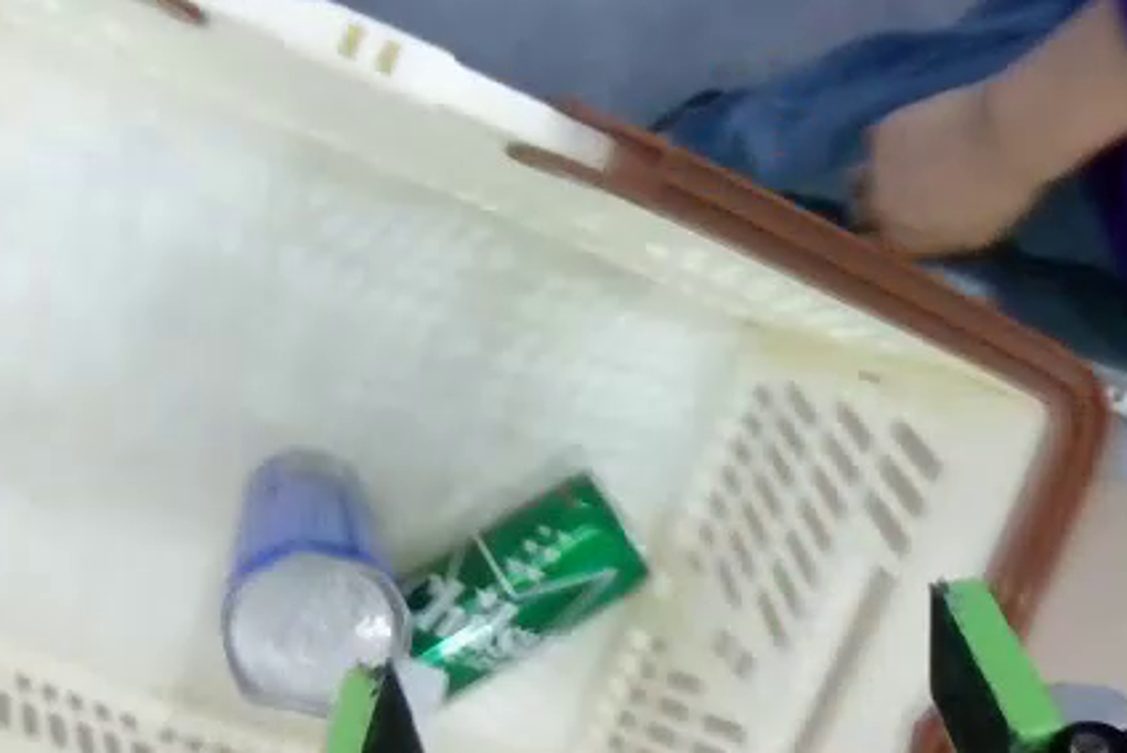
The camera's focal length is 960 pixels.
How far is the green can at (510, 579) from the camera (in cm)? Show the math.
Real size ≈ 4.8 cm
Opposite edges: (482, 531), (546, 639)
Size in the image = sqrt((546 - 482)^2 + (639 - 531)^2) = 126 px
Distance from the camera = focal length * real size / size in the image = 960 * 4.8 / 126 = 36.6 cm
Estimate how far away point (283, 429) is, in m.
0.36
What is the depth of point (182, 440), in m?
0.35
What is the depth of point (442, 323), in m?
0.37
